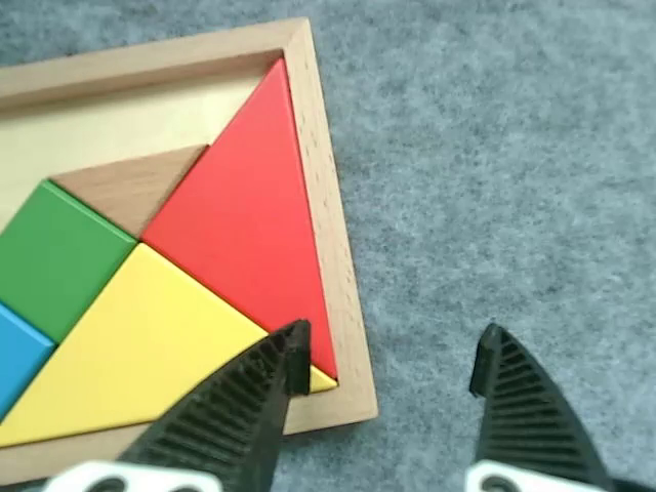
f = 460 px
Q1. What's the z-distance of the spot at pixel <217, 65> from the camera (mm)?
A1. 145 millimeters

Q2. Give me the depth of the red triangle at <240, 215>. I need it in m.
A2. 0.135 meters

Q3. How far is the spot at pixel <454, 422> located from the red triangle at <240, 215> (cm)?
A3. 8.7 centimeters

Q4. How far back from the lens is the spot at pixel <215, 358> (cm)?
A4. 12.9 centimeters

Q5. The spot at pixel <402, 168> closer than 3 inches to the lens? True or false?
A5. false

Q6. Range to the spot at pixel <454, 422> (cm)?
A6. 13.5 centimeters

